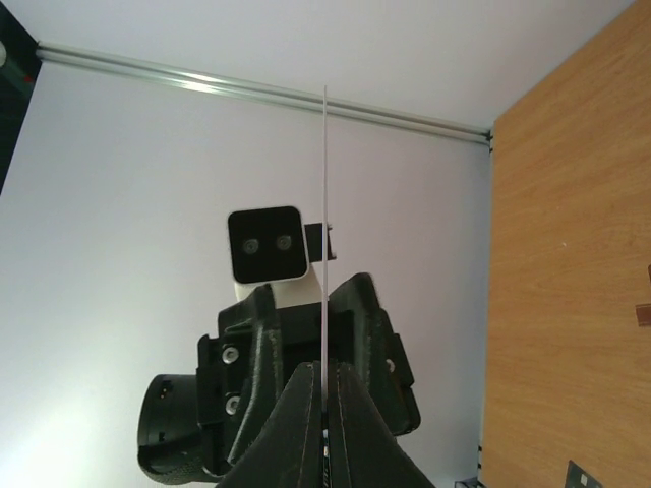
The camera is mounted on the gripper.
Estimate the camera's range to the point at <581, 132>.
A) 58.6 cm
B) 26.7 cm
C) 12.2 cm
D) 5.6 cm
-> A)
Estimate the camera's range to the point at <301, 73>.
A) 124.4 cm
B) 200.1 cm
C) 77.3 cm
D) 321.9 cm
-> C)
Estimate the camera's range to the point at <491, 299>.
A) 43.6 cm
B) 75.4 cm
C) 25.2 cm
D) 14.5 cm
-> B)
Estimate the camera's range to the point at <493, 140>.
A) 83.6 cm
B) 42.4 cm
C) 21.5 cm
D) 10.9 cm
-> A)
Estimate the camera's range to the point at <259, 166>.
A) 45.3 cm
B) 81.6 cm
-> B)
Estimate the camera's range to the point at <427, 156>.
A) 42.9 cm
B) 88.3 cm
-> B)
